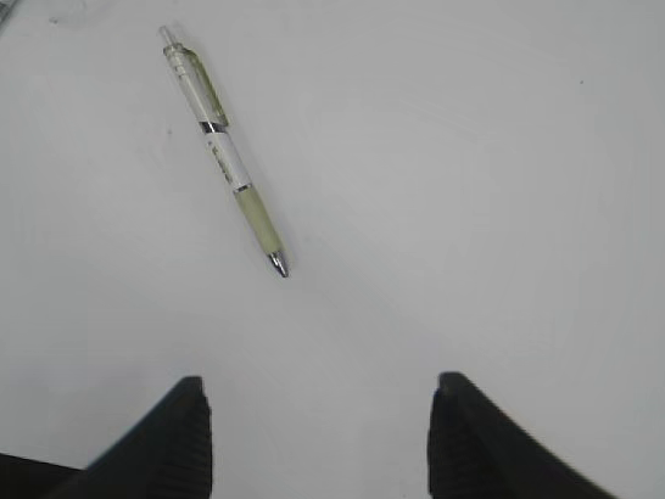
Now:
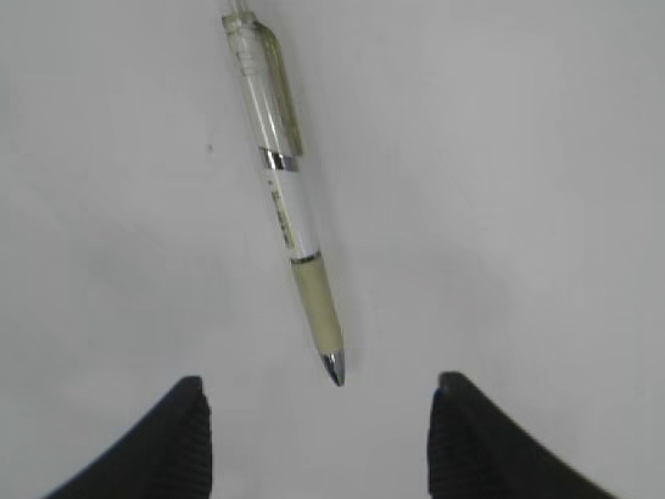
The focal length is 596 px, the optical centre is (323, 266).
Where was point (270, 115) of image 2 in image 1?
[203, 100]
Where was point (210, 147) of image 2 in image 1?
[169, 131]
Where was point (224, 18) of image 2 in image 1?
[164, 49]
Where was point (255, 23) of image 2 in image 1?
[183, 49]
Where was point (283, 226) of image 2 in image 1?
[223, 170]
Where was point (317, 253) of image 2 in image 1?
[250, 184]
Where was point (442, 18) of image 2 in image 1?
[299, 29]
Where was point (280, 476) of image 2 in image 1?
[260, 361]
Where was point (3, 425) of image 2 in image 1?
[55, 350]
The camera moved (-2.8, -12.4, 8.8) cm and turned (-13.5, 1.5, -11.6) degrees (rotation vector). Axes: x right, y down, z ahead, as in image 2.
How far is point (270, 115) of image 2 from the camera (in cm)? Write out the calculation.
Same point in image 1: (203, 100)
Lens distortion: small
With the camera's turn undone = (203, 100) rotated by (13.5, -1.5, 11.6) degrees = (228, -92)
Shift in y = -92 - 115 = -207 px
Pixels from centre = -92 - 266 = -358 px
Depth = (focal length * move down - pixels from centre * move ahead) / shift = (596 * (-12.4) - (-358) * 8.8) / (-207) = (-7390.4 - (-3150.4)) / (-207) = -4240 / (-207) = 20.5 cm
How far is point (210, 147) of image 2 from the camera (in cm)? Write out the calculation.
Same point in image 1: (169, 131)
Lens distortion: small
With the camera's turn undone = (169, 131) rotated by (13.5, -1.5, 11.6) degrees = (186, -63)
Shift in y = -63 - 147 = -210 px
Pixels from centre = -63 - 266 = -329 px
Depth = (focal length * move down - pixels from centre * move ahead) / shift = (596 * (-12.4) - (-329) * 8.8) / (-210) = (-7390.4 - (-2895.2)) / (-210) = -4495.2 / (-210) = 21.4 cm
